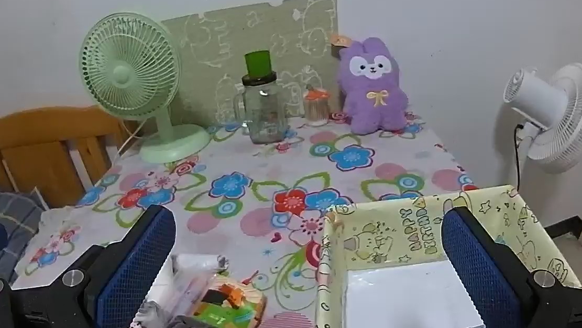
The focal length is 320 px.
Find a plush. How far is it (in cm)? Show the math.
Location: (369, 73)
Edge pixels: (343, 90), (399, 81)
Apparent size = √((399 − 343)² + (90 − 81)²) = 57 px
Real size ≈ 12.2 cm
Distance from the camera = focal length × real size ÷ apparent size = 320 × 12.2 ÷ 57 = 68.5 cm
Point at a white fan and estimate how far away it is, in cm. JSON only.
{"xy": [564, 110], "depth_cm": 58.7}
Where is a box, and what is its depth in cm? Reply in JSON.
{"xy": [387, 234], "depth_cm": 29.4}
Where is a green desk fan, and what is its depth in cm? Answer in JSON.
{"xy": [128, 54], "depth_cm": 51.2}
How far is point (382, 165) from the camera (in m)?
0.54
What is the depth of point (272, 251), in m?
0.38
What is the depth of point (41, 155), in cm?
79.3
